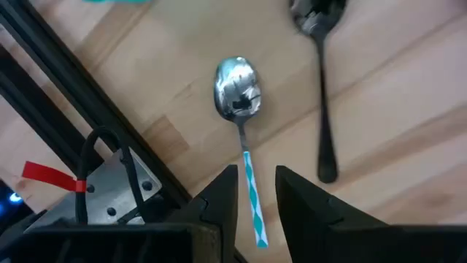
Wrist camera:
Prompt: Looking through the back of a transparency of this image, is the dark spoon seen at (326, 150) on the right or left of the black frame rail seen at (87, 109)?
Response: left

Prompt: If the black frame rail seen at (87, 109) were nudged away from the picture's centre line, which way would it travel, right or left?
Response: left

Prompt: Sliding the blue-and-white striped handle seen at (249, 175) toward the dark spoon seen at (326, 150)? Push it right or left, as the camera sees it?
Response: right

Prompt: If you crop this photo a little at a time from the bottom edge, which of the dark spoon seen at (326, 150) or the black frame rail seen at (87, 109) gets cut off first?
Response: the dark spoon

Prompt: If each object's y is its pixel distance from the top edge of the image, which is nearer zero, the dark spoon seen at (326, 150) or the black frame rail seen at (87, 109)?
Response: the black frame rail

